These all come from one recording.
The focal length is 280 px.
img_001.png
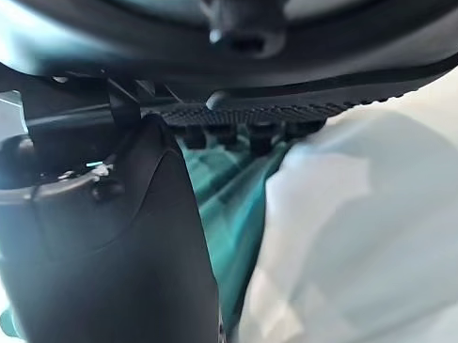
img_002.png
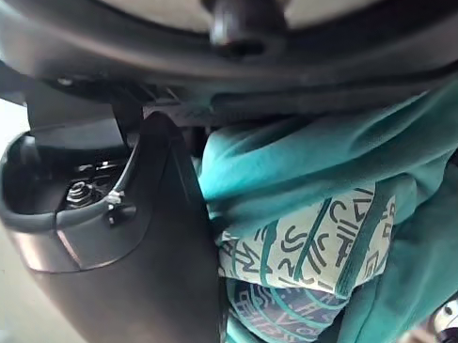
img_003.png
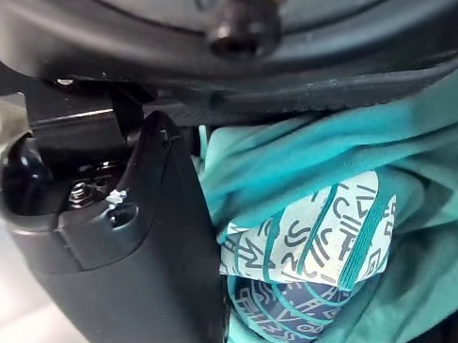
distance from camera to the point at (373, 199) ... 90 millimeters
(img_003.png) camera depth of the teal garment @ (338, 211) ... 90 millimeters
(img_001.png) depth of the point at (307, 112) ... 81 millimeters
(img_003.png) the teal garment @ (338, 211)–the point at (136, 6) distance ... 77 millimeters
